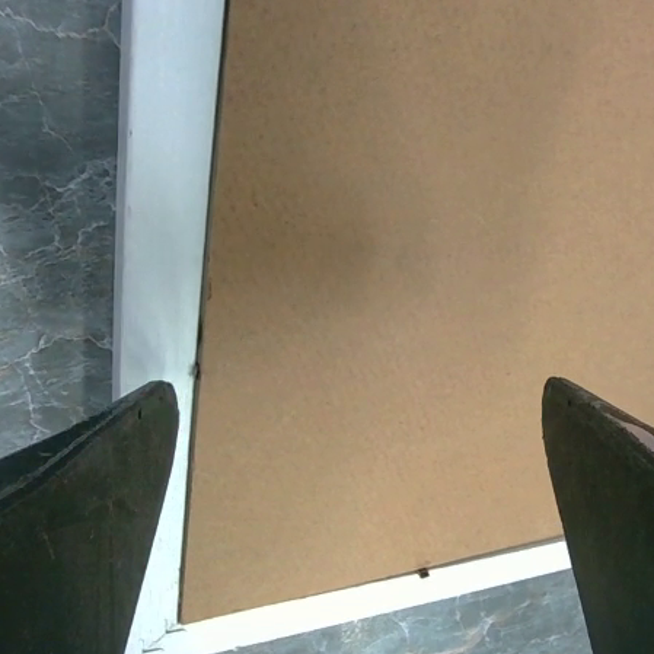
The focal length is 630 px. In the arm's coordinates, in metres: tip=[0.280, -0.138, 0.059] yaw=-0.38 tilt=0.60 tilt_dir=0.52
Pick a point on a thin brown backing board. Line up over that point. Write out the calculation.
Thin brown backing board: at (597, 175)
Where the gripper would land: (306, 332)
Offset right in the image ≈ 0.093 m
Offset up in the image ≈ 0.038 m
Image right, in the arm's axes = (cos(yaw), sin(yaw)) = (cos(-0.38), sin(-0.38)) = (0.929, -0.371)
Image up, in the arm's axes = (-sin(yaw), cos(yaw)) = (0.371, 0.929)
Move = offset right × image right + offset up × image up = 0.093 × (0.929, -0.371) + 0.038 × (0.371, 0.929) = (0.100, 0.001) m
Goal = tip + move = (0.280, -0.138) + (0.100, 0.001) = (0.380, -0.137) m
Length of the move = √(0.100² + 0.001²) = 0.100 m
Lined up before the move (within 0.02 m)? 0.100 ≥ 0.02, so no
